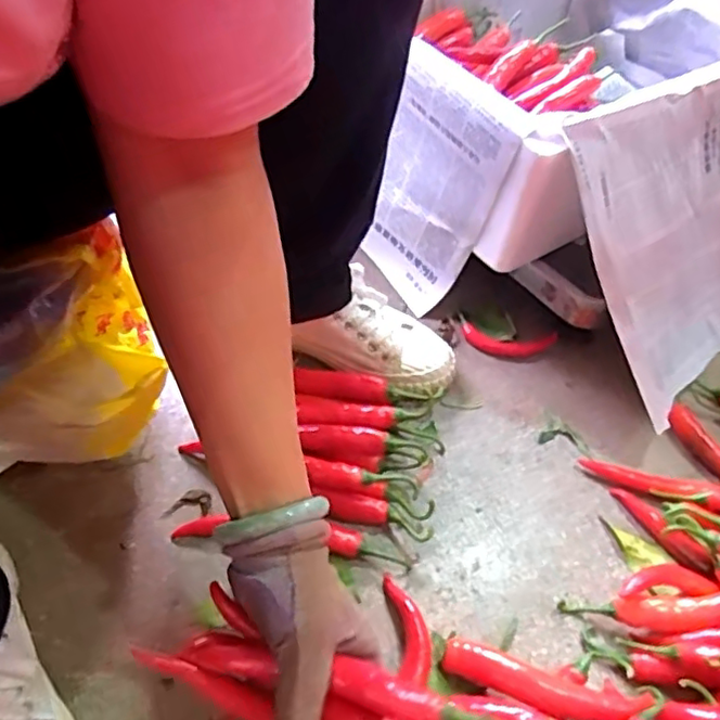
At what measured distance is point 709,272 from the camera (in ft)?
2.157

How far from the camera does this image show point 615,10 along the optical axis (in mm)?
773

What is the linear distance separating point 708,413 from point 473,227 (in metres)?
0.284

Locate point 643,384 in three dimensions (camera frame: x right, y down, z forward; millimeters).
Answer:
(242, 21, 557)

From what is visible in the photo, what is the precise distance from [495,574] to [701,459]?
0.738 ft

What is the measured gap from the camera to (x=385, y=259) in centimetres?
69.8

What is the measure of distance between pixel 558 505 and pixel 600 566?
0.187ft

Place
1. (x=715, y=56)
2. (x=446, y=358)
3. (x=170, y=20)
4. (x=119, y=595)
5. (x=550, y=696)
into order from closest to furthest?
(x=170, y=20)
(x=550, y=696)
(x=119, y=595)
(x=446, y=358)
(x=715, y=56)

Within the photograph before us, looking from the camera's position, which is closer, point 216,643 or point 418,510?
point 216,643

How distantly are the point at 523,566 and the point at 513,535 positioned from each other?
25mm

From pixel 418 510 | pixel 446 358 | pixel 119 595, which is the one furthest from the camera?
pixel 446 358

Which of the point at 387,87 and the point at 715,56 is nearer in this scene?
the point at 387,87

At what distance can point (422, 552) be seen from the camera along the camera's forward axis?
1.673 feet

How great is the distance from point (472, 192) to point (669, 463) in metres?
0.302

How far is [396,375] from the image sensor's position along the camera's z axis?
58.1 cm

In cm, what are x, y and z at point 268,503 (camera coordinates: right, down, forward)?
(-5.1, 8.1, 36.6)

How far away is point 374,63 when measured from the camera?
0.381m

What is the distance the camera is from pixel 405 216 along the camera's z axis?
661mm

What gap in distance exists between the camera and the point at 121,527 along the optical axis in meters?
0.505

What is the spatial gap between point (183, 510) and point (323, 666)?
217mm

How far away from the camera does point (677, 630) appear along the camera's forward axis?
457 mm

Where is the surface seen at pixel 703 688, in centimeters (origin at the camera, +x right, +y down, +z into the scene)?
(22.4, 21.4, 42.6)

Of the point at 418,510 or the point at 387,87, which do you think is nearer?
the point at 387,87
